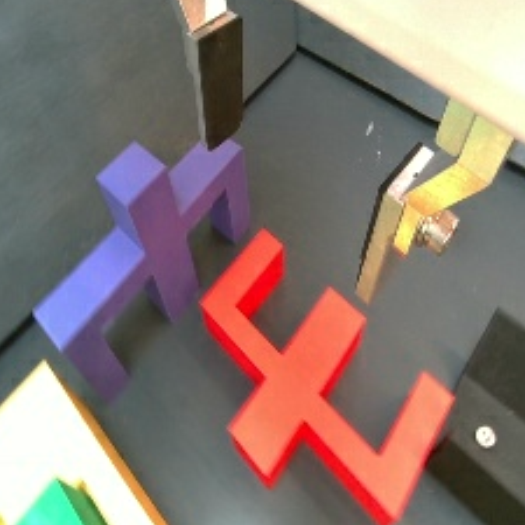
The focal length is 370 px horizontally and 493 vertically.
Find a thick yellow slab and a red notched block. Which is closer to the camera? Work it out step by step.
Thick yellow slab: pixel (40, 432), depth ~ 19.7 cm
Red notched block: pixel (288, 407), depth ~ 22.1 cm
Comparison: 19.7 < 22.1
Closer: thick yellow slab
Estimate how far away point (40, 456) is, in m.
0.191
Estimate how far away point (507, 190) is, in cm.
32.9
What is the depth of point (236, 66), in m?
0.139
